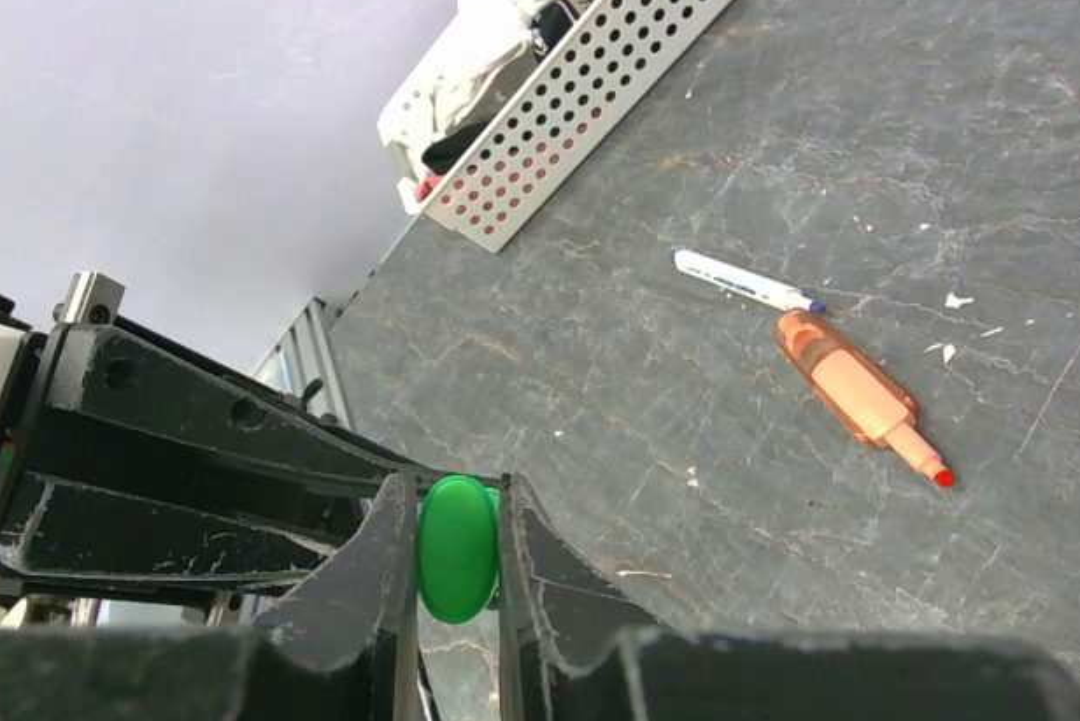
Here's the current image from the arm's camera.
- width of the orange marker (meters): 0.03
- the chunky green pen cap z distance from camera (meters): 0.13
- closer one (the orange marker, the white pen at column 705, row 269): orange marker
- the orange marker at column 870, row 402 / the chunky green pen cap at column 456, row 520 distance (meters): 0.26
